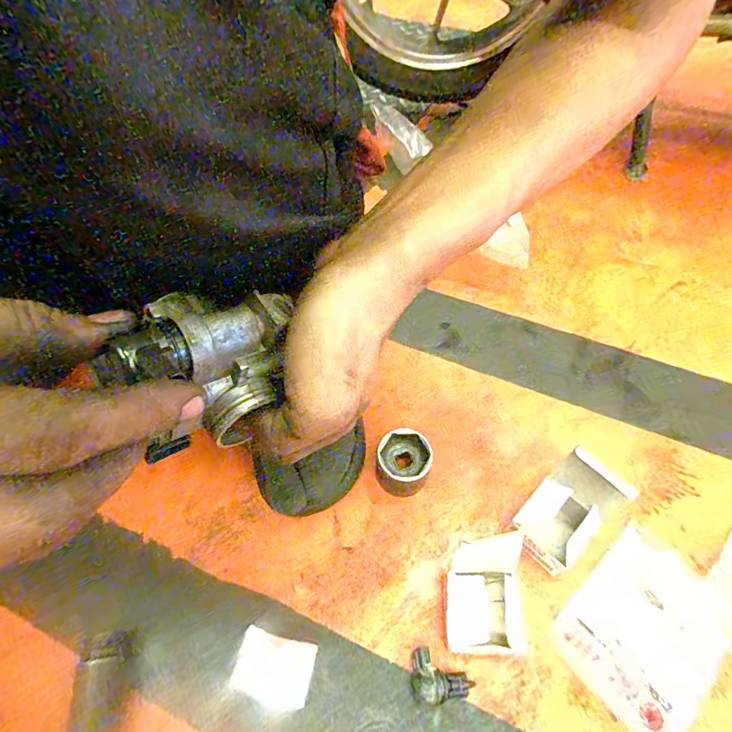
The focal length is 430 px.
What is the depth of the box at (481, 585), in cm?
36.4
